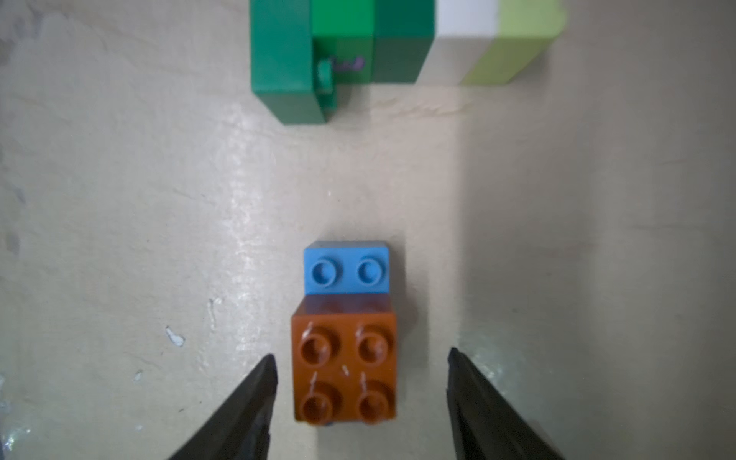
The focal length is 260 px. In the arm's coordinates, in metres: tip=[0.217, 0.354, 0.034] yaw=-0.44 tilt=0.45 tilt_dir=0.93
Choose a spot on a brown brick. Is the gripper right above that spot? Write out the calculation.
Brown brick: at (345, 365)
Where the gripper would land: (365, 375)
Error right in the image ≈ -0.008 m
Error up in the image ≈ 0.013 m
Image right, in the arm's axes = (cos(yaw), sin(yaw)) = (cos(-0.44), sin(-0.44)) = (0.905, -0.426)
Image up, in the arm's axes = (-sin(yaw), cos(yaw)) = (0.426, 0.905)
Move = error right * image right + error up * image up = -0.008 * (0.905, -0.426) + 0.013 * (0.426, 0.905) = (-0.002, 0.015) m
New position = tip + move = (0.217, 0.354) + (-0.002, 0.015) = (0.215, 0.369) m
Length of the move = sqrt((-0.002)^2 + 0.015^2) = 0.015 m
Lined up (within 0.02 m)? 0.015 < 0.02, so yes
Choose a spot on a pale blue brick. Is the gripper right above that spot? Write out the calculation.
Pale blue brick: at (346, 271)
Where the gripper would land: (365, 375)
Error right in the image ≈ -0.007 m
Error up in the image ≈ 0.036 m
Image right, in the arm's axes = (cos(yaw), sin(yaw)) = (cos(-0.44), sin(-0.44)) = (0.905, -0.426)
Image up, in the arm's axes = (-sin(yaw), cos(yaw)) = (0.426, 0.905)
Move = error right * image right + error up * image up = -0.007 * (0.905, -0.426) + 0.036 * (0.426, 0.905) = (0.009, 0.036) m
New position = tip + move = (0.217, 0.354) + (0.009, 0.036) = (0.226, 0.390) m
Length of the move = sqrt(0.009^2 + 0.036^2) = 0.037 m
Lined up (within 0.02 m)? 0.037 >= 0.02, so no
